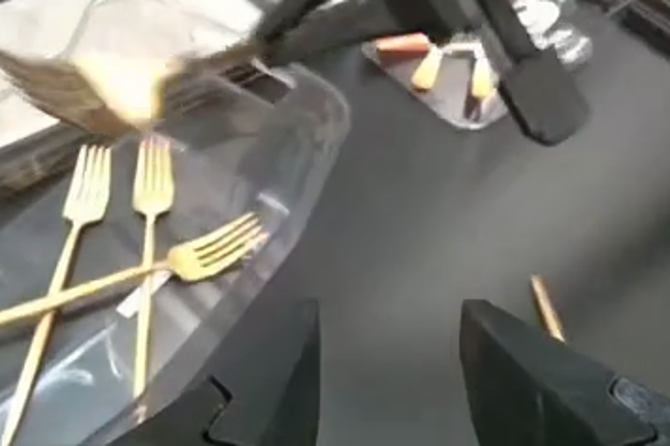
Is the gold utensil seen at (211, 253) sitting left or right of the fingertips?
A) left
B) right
A) left

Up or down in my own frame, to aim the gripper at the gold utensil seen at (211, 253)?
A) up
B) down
B) down

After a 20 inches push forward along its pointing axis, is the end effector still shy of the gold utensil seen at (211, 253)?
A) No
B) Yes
A) No

